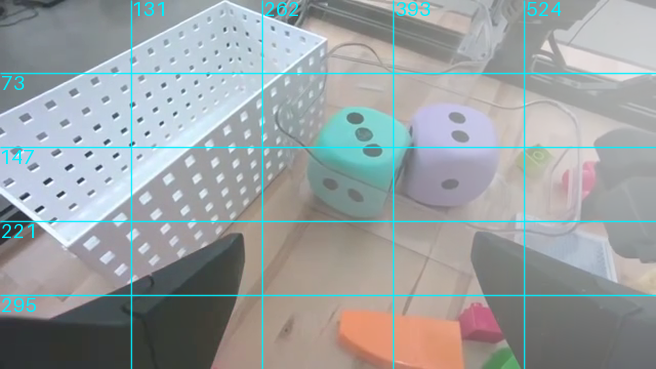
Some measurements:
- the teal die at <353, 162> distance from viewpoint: 0.293 metres
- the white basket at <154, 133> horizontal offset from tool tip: 0.212 metres left
